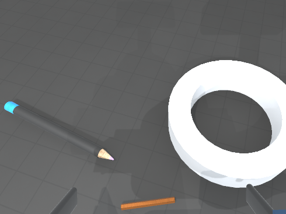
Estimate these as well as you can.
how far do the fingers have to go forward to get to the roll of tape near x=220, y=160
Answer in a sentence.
In the gripper's forward direction, the gap from the tips to the roll of tape measures 2.2 centimetres.
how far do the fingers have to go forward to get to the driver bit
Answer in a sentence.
In the gripper's forward direction, the gap from the tips to the driver bit measures 2.4 centimetres.
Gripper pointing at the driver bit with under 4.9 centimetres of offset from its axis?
Yep
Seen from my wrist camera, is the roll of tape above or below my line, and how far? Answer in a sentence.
In the gripper frame, the vertical correction needed to align with the roll of tape is 1.4 centimetres up.
